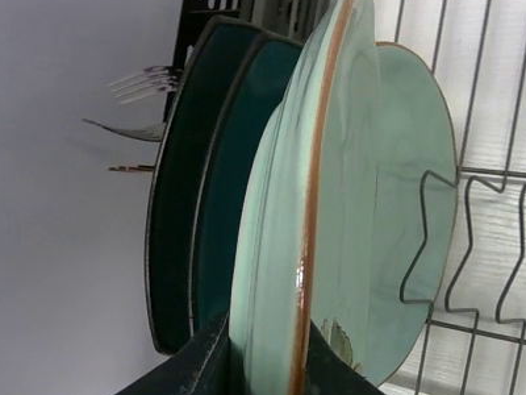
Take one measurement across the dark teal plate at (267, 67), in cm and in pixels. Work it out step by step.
Actual span ≈ 14.0 cm
Edges: (192, 322), (273, 34)
Span in pixels = sqrt((273 - 192)^2 + (322 - 34)^2) = 299 px
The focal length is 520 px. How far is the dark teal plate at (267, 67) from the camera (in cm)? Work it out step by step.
Distance from the camera = focal length * actual span / span in pixels = 520 * 14.0 / 299 = 24.3 cm
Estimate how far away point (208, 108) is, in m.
0.237
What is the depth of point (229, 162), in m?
0.238
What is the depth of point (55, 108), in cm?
33.9
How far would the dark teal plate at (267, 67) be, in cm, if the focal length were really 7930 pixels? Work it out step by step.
Distance from the camera = focal length * actual span / span in pixels = 7930 * 14.0 / 299 = 371.3 cm
